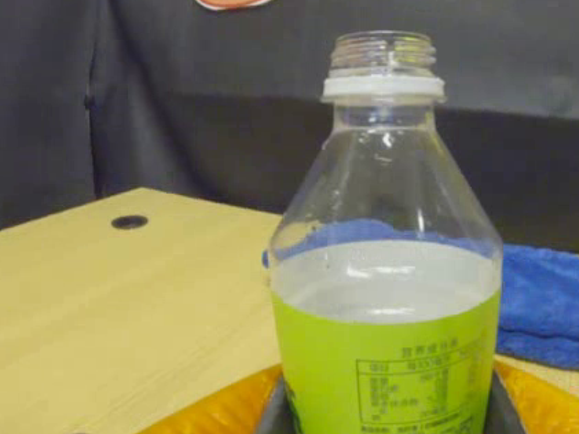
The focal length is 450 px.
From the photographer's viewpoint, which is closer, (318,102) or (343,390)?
(343,390)

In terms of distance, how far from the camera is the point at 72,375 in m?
0.297

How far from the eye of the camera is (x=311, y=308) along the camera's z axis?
98mm

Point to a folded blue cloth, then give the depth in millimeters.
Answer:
(565, 297), 307 millimeters

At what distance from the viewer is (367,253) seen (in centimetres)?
9.4

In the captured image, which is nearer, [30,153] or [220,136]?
[220,136]

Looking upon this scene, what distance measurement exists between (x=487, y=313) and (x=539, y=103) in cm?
41.3

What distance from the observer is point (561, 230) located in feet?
1.452

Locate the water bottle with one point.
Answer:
(387, 312)

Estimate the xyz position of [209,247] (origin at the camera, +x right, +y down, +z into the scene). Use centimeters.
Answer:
(-10.3, 4.6, 55.7)

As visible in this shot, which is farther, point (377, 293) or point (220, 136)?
point (220, 136)

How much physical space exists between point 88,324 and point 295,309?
0.345 meters

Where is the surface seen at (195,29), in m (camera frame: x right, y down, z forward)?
(-0.188, -0.373, 0.721)

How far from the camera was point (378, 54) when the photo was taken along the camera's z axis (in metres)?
0.094

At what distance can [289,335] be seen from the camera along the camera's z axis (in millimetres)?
108

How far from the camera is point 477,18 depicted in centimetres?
42.3

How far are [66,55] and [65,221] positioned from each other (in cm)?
48.1

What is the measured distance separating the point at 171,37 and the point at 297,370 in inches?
31.76

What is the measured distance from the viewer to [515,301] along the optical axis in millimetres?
316
